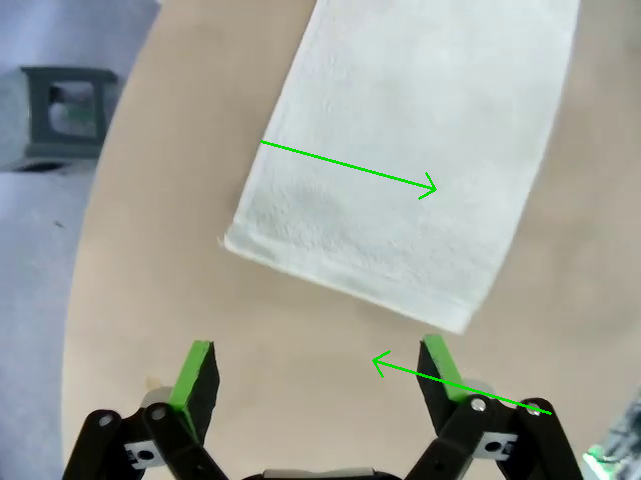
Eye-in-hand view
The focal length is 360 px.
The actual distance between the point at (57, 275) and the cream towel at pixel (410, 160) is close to 58.9 inches.
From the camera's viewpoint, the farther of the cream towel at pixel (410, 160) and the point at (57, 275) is the point at (57, 275).
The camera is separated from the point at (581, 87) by 8.2 inches.
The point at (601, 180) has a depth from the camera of 9.0 inches.
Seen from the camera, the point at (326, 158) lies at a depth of 9.1 inches.
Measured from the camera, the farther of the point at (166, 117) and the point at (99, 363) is the point at (99, 363).
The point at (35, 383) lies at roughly 54.8 inches from the camera.
